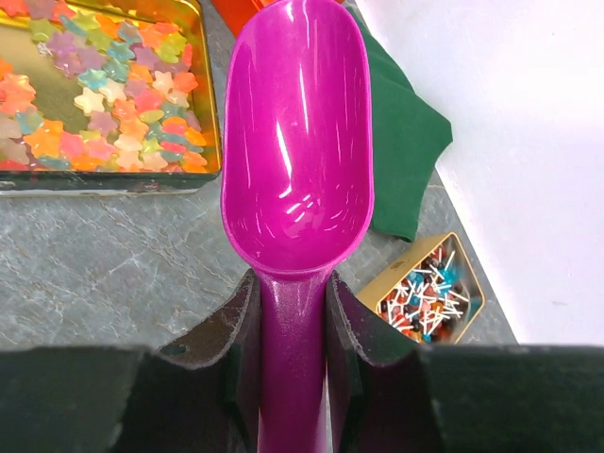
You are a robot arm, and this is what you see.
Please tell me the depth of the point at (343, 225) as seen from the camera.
5.1 inches
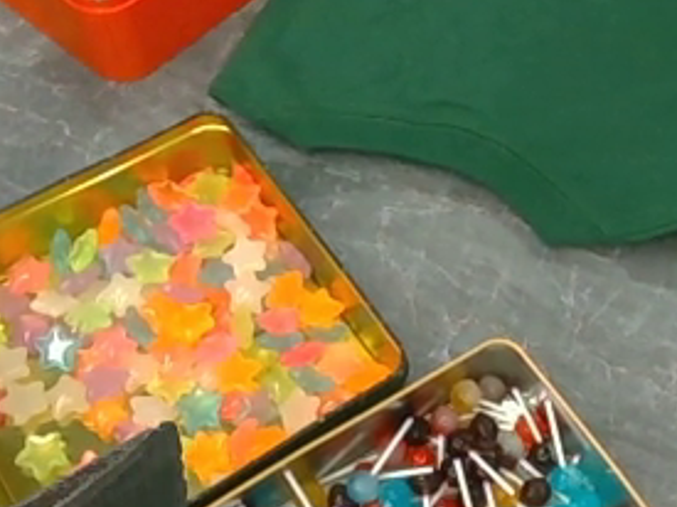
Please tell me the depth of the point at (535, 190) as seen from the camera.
19.6 inches
